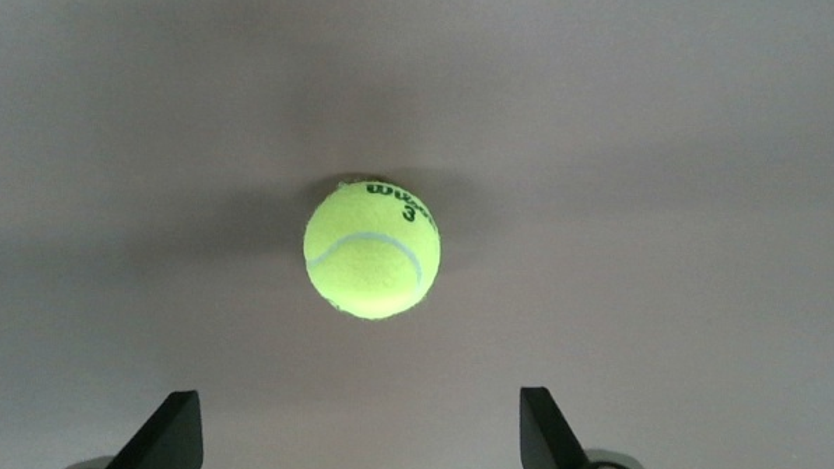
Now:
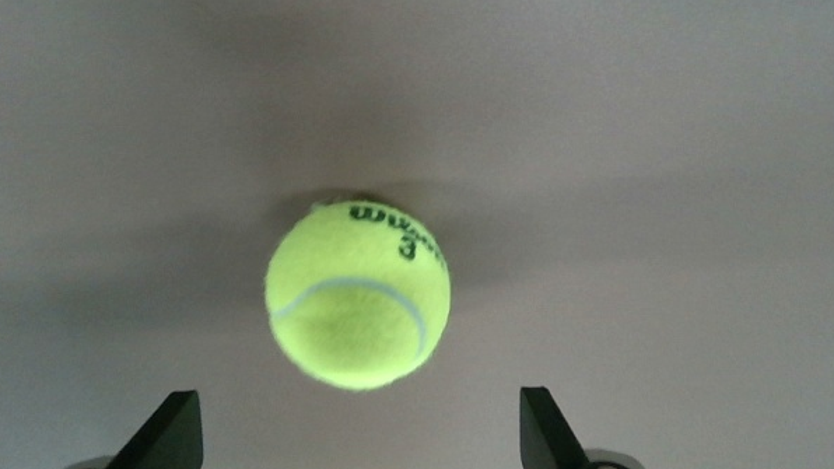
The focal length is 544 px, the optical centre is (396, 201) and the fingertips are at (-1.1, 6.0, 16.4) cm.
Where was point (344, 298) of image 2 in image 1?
[363, 247]
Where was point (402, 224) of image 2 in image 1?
[405, 197]
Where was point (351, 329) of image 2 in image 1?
[368, 270]
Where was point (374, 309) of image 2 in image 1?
[385, 255]
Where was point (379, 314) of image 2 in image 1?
[388, 259]
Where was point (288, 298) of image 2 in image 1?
[322, 249]
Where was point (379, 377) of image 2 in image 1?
[388, 307]
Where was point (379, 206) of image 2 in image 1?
[388, 185]
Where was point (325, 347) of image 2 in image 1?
[348, 283]
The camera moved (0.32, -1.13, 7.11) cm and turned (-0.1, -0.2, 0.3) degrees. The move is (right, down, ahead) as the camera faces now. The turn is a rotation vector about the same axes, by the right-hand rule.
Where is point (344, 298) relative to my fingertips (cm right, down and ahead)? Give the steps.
Same point in image 1: (363, 247)
Lens distortion: small
With the camera's turn undone = (363, 247) rotated by (0.1, 0.2, -0.3) degrees = (365, 246)
Shift in y = 246 - 298 = -52 px
Pixels from centre = 246 - 201 = 45 px
Depth = (focal length * move down - pixels from centre * move ahead) / shift = (544 * (-1.13) - 45 * 7.11) / (-52) = (-614.72 - 319.95) / (-52) = -934.67 / (-52) = 18.0 cm
Right of the camera = (x - centre x) * depth / focal length = (344 - 396) * 18.0 / 544 = -1.7 cm
Down from the camera = (y - centre y) * depth / focal length = (298 - 201) * 18.0 / 544 = 3.2 cm
Offset = (right, down, depth) - fingertips = (-1.7, 3.2, 18.0) - (-1.1, 6.0, 16.4) = (-0.6, -2.8, 1.6) cm
Would closing now pinch that exact spot? no
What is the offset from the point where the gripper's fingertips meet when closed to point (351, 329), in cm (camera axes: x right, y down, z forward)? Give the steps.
Same point in image 1: (368, 270)
Lens distortion: small
With the camera's turn undone = (368, 270) rotated by (0.1, 0.2, -0.3) degrees = (370, 269)
Shift in y = 269 - 329 = -60 px
Pixels from centre = 269 - 201 = 68 px
Depth = (focal length * move down - pixels from centre * move ahead) / shift = (544 * (-1.13) - 68 * 7.11) / (-60) = (-614.72 - 483.48) / (-60) = -1098.2 / (-60) = 18.3 cm
Right of the camera = (x - centre x) * depth / focal length = (351 - 396) * 18.3 / 544 = -1.5 cm
Down from the camera = (y - centre y) * depth / focal length = (329 - 201) * 18.3 / 544 = 4.3 cm
Offset = (right, down, depth) - fingertips = (-1.5, 4.3, 18.3) - (-1.1, 6.0, 16.4) = (-0.4, -1.7, 1.9) cm
Would closing now pinch that exact spot? no
